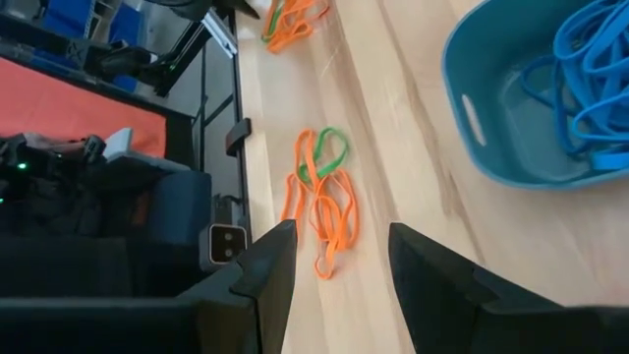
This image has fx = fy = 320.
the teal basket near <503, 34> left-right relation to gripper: Right
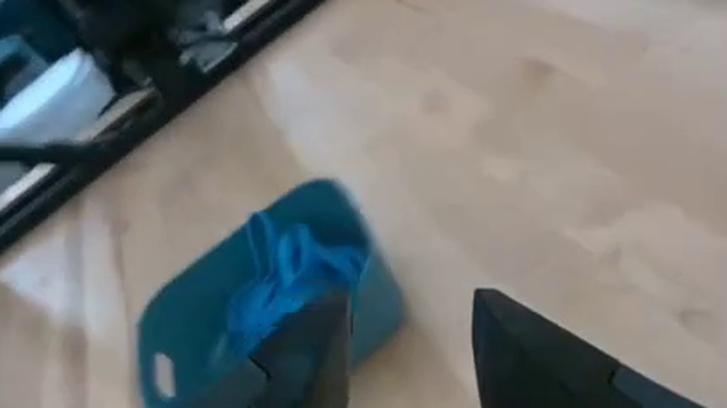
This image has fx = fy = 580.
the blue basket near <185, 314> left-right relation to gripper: Left
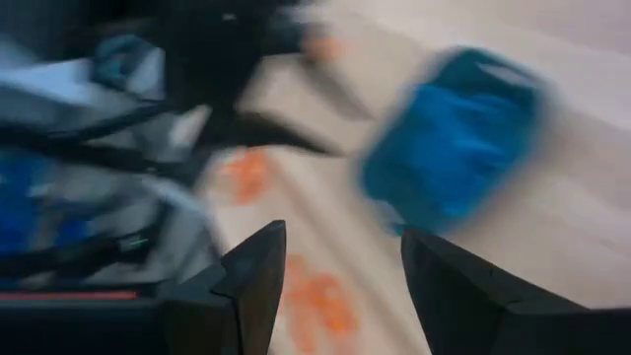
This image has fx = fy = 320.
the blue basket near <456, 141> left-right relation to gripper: Right
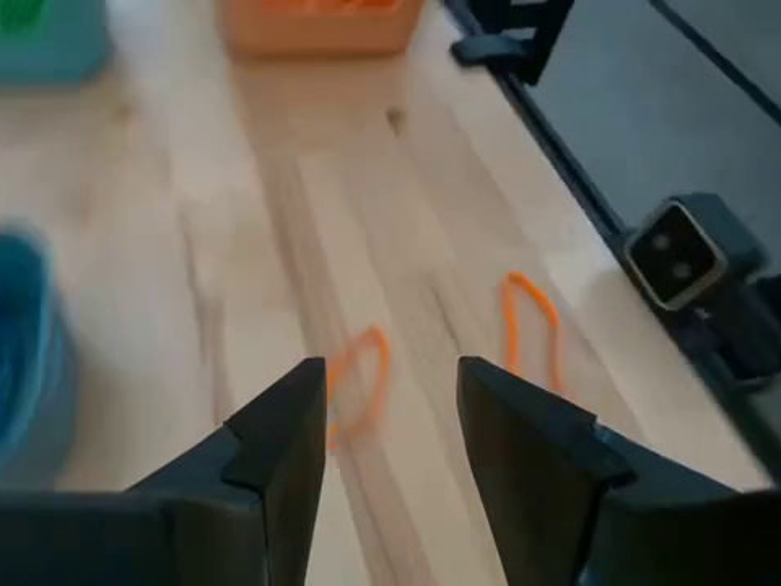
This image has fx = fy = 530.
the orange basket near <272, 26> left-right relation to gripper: Left
